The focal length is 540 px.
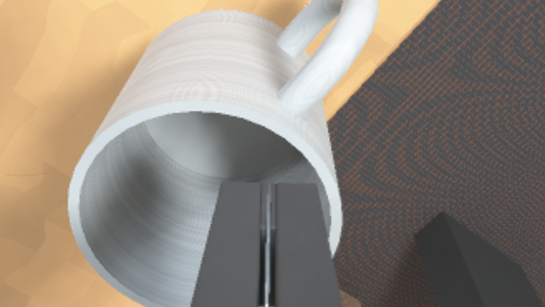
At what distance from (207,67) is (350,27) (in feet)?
0.14

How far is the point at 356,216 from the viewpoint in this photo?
4.690 ft

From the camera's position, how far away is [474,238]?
1.42 metres

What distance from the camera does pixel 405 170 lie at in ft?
4.44

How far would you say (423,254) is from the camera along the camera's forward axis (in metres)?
1.38

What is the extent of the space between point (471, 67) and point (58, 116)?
113.9cm

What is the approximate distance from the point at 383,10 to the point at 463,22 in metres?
1.05

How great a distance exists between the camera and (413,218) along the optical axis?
1.43 meters

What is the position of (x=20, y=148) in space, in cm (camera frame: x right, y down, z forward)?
(-10.8, -0.2, 23.1)

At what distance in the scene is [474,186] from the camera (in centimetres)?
137.9

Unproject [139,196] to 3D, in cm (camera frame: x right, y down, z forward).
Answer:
(-4.8, 1.5, 19.5)

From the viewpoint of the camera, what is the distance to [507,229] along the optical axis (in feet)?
4.75

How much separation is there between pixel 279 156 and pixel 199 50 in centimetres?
7.7

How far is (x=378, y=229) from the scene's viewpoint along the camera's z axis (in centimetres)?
145.2

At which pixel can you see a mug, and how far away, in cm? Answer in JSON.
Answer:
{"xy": [188, 155], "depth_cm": 22.7}
